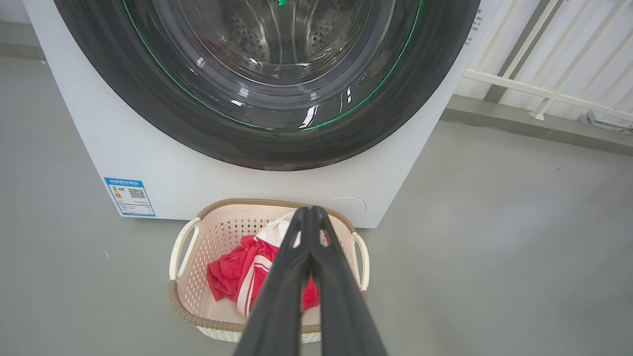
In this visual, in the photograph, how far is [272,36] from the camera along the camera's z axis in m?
0.373

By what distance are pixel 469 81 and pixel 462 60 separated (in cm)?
144.3

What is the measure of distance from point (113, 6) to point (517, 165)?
4.906 ft

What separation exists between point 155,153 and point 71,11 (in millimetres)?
224

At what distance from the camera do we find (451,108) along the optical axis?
4.416 ft

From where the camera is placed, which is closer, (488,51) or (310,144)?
(310,144)

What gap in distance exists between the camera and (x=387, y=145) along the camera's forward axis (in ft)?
1.541

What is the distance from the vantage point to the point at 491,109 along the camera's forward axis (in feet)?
4.889

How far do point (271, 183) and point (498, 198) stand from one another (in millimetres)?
887

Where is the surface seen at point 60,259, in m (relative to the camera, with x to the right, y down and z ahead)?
(-0.507, 0.161, 0.466)

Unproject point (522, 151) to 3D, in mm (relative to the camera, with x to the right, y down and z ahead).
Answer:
(1117, -145, 1300)

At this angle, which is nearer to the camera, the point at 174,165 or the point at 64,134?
the point at 174,165

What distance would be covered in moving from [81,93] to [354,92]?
0.404 metres

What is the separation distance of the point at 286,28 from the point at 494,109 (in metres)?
1.624

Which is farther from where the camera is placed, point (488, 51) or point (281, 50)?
point (488, 51)

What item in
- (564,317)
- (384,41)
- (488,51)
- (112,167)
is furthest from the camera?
(488,51)

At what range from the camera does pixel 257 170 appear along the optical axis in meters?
0.479

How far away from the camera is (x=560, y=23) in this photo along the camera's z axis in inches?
48.69

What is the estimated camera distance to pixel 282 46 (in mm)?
383

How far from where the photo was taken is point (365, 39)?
0.361 metres

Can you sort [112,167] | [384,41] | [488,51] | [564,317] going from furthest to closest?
[488,51], [564,317], [112,167], [384,41]

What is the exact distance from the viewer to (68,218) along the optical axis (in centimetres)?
53.4

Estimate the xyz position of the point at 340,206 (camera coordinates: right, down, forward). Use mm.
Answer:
(58, 68, 573)
